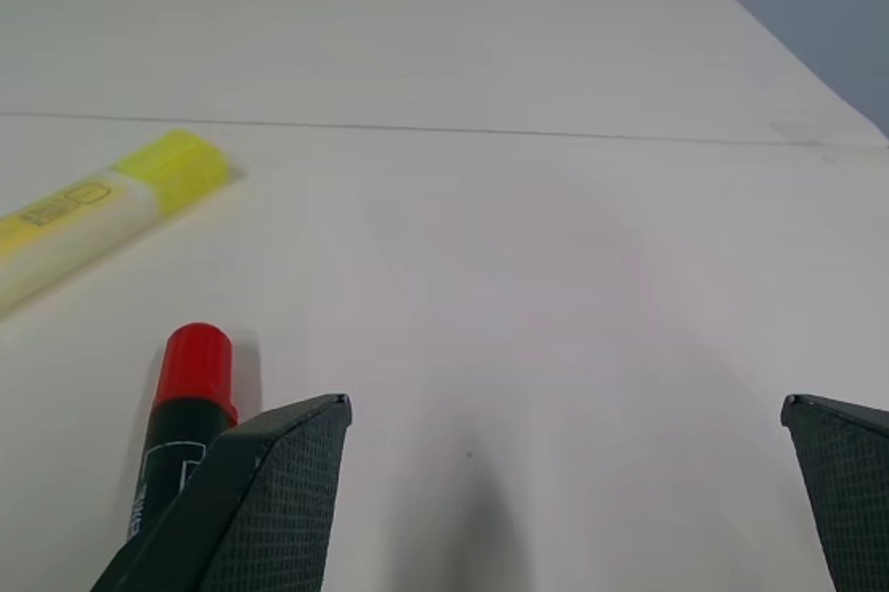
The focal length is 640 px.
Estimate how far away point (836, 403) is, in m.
0.093
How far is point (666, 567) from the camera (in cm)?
14.2
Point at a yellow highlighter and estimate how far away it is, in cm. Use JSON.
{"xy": [52, 238], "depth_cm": 18.7}
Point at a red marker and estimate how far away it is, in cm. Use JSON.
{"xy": [194, 411], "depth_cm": 14.6}
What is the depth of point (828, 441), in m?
0.090
